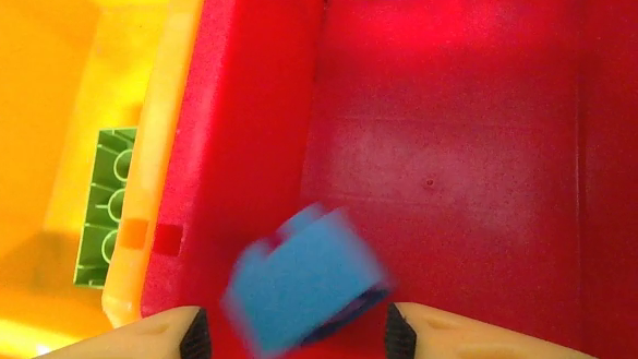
> To place a caption next to the long green brick at [104, 206] inside the gap between the long green brick at [104, 206] and the gripper, should it sit to the left or right of the long green brick at [104, 206]?
Right.
> To make the centring error on the yellow-orange bin at [38, 64] worse, should the camera be rotated right or left?
Right.
